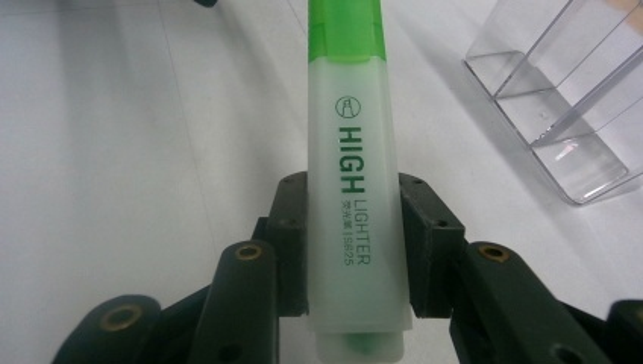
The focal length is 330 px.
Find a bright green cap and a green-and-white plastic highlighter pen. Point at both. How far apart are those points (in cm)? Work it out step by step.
Bright green cap: at (345, 21), depth ≈ 9.0 cm
Green-and-white plastic highlighter pen: at (358, 285), depth ≈ 7.0 cm
Gap across the image ≈ 6.6 cm
Depth gap = 9.0 - 7.0 = 2.0 cm
Distance = √(gap across the image² + depth gap²) = √(6.6² + 2.0²) = 6.9 cm
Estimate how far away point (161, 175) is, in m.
0.164
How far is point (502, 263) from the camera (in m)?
0.065
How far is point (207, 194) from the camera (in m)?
0.162
